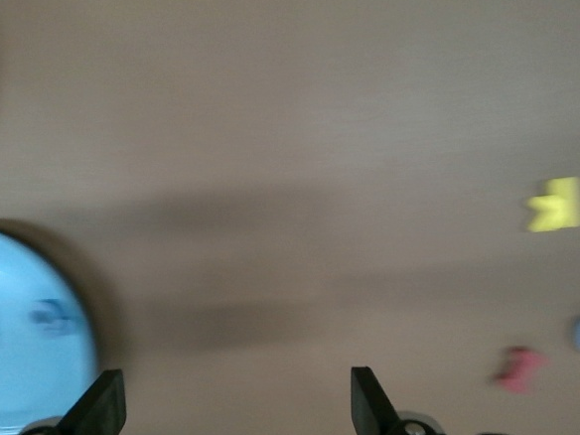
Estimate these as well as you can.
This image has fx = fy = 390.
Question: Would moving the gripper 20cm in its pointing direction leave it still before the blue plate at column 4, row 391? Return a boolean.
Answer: false

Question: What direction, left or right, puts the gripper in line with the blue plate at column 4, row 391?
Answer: left

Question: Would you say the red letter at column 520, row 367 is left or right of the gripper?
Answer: right

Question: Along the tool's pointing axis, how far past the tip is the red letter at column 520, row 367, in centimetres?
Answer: 10.1

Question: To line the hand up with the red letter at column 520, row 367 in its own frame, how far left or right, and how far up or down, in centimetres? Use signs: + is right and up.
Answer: 19.5, -4.9

